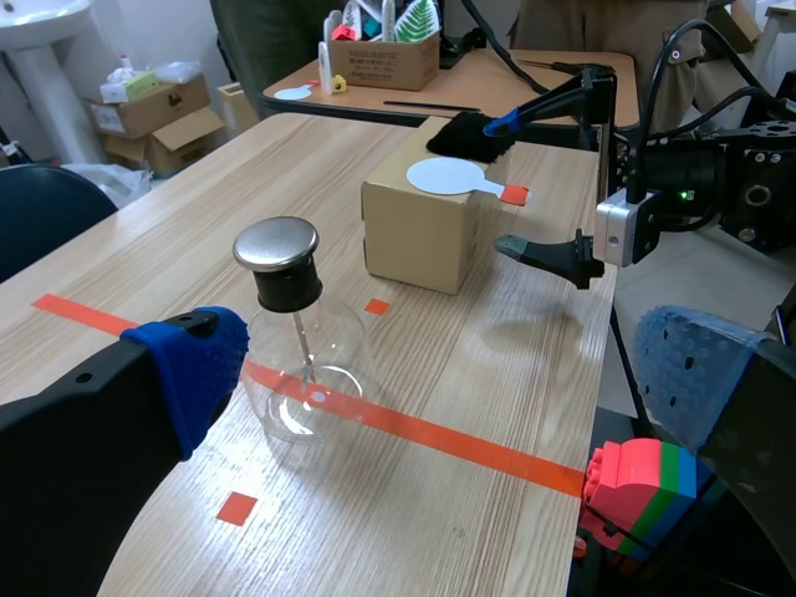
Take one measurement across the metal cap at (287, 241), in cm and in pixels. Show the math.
True size: about 4.8 cm
Edges: (234, 255), (317, 234)
Apparent size = sqrt((317 - 234)^2 + (255 - 234)^2) = 86 px
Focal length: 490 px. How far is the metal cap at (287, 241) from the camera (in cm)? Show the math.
Depth = focal length * true size / apparent size = 490 * 4.8 / 86 = 27.3 cm
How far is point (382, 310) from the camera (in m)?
0.466
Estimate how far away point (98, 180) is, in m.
1.889
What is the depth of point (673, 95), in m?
1.103
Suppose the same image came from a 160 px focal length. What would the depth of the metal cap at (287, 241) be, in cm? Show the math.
Depth = focal length * true size / apparent size = 160 * 4.8 / 86 = 8.9 cm
